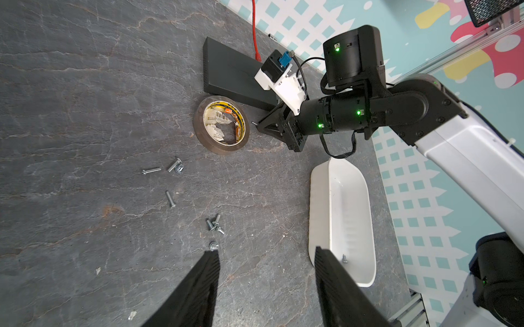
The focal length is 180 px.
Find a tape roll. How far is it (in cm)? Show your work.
Position in the image: (219, 112)
Opposite edges: (199, 105), (242, 146)
Size in the image = sqrt((242 - 199)**2 + (146 - 105)**2) = 59 px
Actual size ~ 9.9 cm
Depth = focal length * actual size / size in the image = 180 * 9.9 / 59 = 30.2 cm
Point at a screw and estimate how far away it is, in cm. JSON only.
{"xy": [153, 169], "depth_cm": 25.1}
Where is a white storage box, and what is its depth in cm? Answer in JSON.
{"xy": [341, 226], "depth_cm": 45.9}
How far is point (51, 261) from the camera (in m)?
0.18
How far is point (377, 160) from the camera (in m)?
0.73
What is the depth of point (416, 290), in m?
0.63
